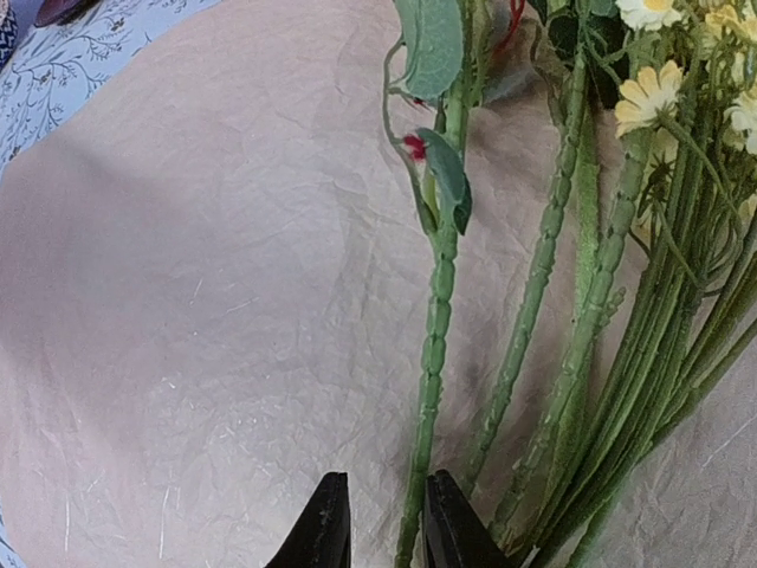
The gripper's remaining advance to be level with the green leaf seen at (432,23) is 5.2 cm.
In this image, the green leaf seen at (432,23) sits on the gripper's right.
From the hand camera's perspective, the green leaf seen at (432,23) is offset from the gripper centerline by 11.1 cm up.
